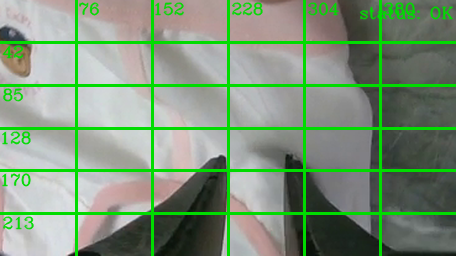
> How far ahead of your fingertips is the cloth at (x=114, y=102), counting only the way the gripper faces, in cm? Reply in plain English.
About 3.9 cm along the axis.
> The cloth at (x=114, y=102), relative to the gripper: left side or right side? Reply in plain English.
That's left.
